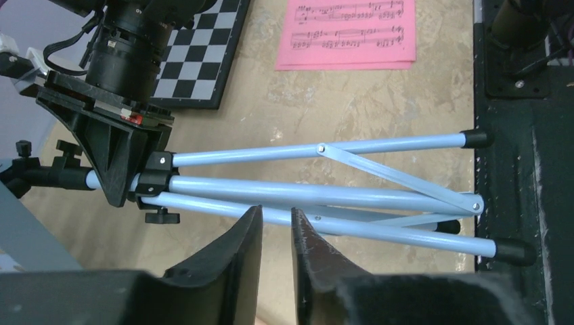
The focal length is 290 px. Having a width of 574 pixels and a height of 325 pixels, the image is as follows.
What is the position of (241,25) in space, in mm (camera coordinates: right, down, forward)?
(-87, -245, 507)

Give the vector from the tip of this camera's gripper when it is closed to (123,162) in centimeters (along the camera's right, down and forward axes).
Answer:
(-14.5, -2.6, 11.4)

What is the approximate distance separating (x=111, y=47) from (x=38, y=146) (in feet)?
1.387

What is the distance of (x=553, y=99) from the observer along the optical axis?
0.359 meters

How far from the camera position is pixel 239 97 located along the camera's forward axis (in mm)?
472

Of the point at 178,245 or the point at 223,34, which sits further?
the point at 223,34

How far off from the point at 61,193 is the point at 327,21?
53.2 centimetres

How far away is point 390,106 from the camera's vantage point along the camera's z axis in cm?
41.1

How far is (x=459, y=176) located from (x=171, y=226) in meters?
0.393

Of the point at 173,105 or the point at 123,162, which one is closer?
the point at 123,162

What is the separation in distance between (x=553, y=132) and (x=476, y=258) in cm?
18.1

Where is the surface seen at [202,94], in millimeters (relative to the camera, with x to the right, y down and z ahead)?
(-143, -113, 463)

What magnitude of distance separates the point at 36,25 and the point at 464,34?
72.9 cm

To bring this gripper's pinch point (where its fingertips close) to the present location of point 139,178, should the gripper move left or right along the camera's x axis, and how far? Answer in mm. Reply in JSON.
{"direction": "left", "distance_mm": 135}

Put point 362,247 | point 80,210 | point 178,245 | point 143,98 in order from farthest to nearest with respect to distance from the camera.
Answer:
1. point 80,210
2. point 178,245
3. point 362,247
4. point 143,98

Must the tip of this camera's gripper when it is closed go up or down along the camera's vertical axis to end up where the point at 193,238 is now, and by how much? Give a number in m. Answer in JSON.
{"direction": "down", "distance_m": 0.078}

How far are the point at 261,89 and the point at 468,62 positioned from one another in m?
0.307

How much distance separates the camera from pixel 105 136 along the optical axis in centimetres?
26.2

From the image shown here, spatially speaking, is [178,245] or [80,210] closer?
[178,245]

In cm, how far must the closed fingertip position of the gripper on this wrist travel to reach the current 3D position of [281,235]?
24.2

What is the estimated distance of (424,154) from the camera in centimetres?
37.8

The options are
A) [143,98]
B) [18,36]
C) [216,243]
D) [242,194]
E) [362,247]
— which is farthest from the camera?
[18,36]

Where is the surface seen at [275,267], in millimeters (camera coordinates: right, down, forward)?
(-21, 129, 368)

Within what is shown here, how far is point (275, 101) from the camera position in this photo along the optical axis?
0.454m

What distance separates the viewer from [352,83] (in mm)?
437

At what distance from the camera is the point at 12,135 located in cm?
50.7

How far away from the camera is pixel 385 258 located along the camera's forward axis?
345mm
